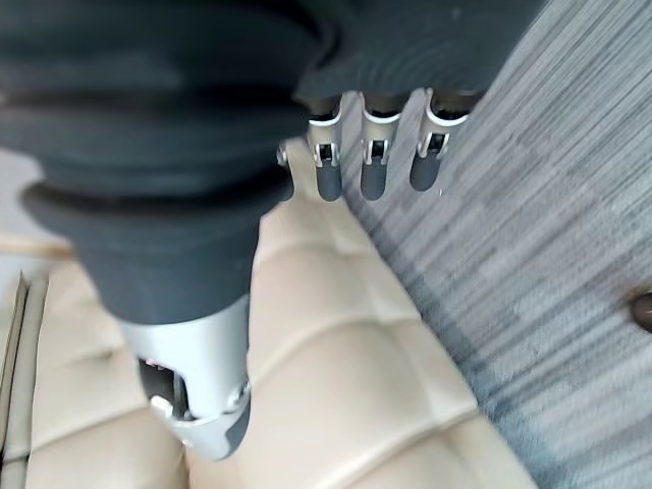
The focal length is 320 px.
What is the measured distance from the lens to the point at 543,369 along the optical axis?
0.586 meters

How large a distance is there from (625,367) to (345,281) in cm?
45.7

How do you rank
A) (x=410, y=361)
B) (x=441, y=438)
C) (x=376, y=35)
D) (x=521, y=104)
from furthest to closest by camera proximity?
1. (x=521, y=104)
2. (x=410, y=361)
3. (x=441, y=438)
4. (x=376, y=35)

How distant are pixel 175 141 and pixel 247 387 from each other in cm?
7.0

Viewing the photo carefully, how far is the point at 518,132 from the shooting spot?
2.141 ft

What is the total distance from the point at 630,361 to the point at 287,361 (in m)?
0.536

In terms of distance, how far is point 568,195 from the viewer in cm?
58.3

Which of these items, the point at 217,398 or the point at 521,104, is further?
the point at 521,104

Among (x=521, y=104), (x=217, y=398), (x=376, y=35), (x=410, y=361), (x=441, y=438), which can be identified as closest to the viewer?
(x=376, y=35)

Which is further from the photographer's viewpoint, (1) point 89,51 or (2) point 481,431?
(2) point 481,431

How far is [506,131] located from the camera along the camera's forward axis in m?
0.668

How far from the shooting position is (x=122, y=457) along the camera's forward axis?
0.764 meters

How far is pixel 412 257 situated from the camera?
800 millimetres

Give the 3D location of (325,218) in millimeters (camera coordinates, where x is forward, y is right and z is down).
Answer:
(718, 29, -95)

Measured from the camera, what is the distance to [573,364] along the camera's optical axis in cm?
55.6

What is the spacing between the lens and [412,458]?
0.405 m

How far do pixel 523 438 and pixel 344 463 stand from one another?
395mm

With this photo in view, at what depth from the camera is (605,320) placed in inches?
20.94

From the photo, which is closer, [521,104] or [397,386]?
[397,386]

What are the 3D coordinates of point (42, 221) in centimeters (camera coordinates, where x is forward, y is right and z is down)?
(4.9, -4.1, -0.6)

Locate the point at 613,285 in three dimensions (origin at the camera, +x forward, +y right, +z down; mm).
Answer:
(528, 490, 40)

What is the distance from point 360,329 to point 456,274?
32.2cm

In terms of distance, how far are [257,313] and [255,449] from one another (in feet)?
0.724
